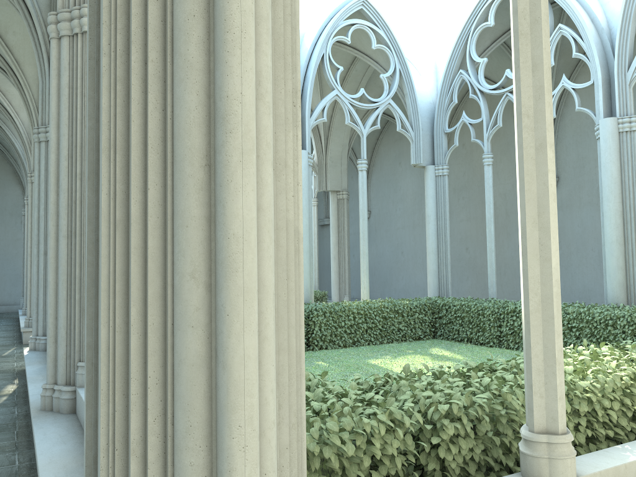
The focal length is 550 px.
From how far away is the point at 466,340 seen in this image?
10.9m

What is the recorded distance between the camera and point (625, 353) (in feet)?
14.6

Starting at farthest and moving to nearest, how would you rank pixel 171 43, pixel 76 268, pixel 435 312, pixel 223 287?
pixel 435 312
pixel 76 268
pixel 171 43
pixel 223 287

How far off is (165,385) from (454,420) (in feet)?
5.70

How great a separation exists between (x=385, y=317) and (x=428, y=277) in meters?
2.36

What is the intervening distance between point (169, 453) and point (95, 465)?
572 millimetres

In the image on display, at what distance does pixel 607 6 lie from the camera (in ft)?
33.4

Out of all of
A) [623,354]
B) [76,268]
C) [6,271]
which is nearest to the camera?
[623,354]

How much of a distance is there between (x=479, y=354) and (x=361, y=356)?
2.06 meters

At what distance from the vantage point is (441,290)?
13125 mm

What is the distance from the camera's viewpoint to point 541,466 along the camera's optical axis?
2537 mm

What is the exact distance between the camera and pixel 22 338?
45.8ft

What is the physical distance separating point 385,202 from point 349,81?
23.6 ft

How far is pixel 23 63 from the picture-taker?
1279cm

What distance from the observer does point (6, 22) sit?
39.9 feet

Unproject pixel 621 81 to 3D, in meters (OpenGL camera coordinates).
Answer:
(5.12, 2.65, -9.30)

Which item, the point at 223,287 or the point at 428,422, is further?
the point at 428,422

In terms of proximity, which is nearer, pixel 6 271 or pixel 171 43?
pixel 171 43

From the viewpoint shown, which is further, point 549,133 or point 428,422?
point 428,422

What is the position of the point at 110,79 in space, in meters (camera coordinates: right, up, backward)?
(-0.66, 0.50, -1.74)

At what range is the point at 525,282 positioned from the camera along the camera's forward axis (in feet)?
8.68

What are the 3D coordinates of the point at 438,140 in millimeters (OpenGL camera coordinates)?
(2917, 2362, -13300)

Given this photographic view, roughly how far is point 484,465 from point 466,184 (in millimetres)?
16243
